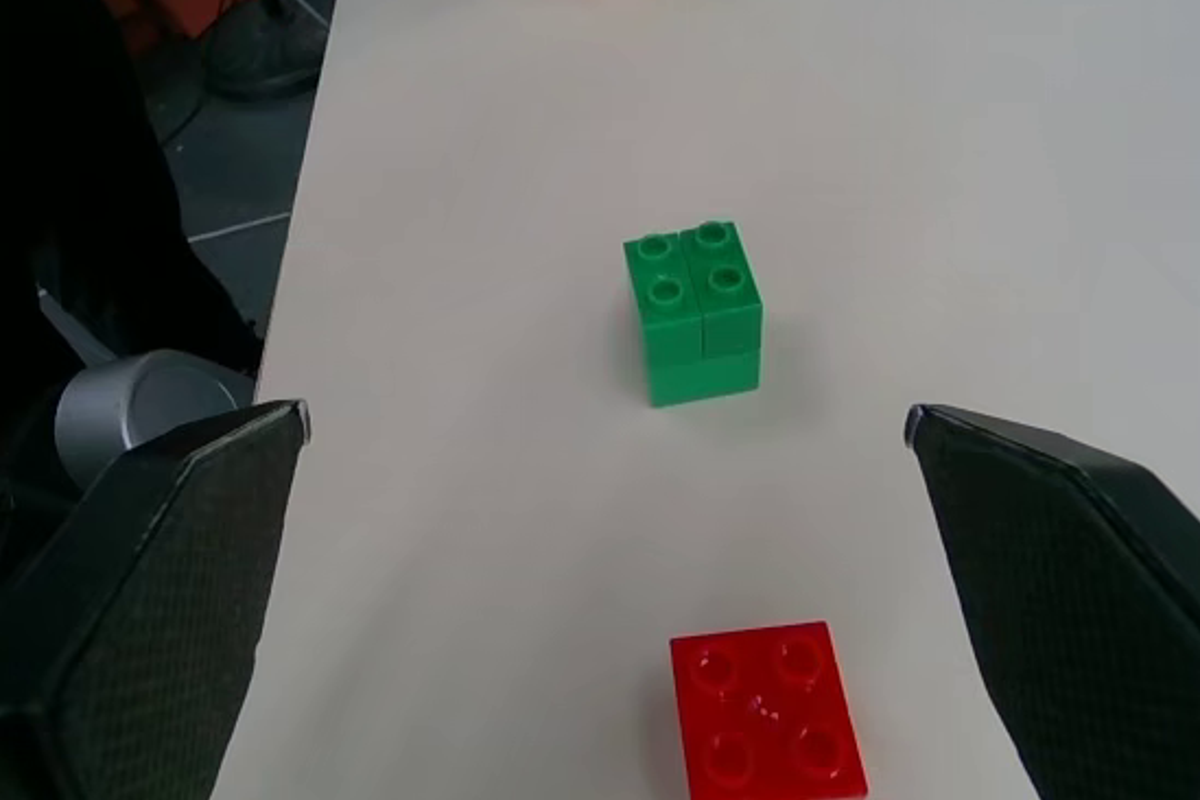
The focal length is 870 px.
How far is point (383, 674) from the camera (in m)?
0.198
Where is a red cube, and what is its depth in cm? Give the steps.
Location: (770, 742)
Opposite edges: (683, 741), (848, 722)
Span in pixels = √((848 − 683)² + (741 − 722)²) = 166 px
Physical span ≈ 2.9 cm
Distance from the camera = focal length × physical span / span in pixels = 870 × 2.9 / 166 = 15.2 cm
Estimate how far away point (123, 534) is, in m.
0.064
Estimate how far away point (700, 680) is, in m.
0.157
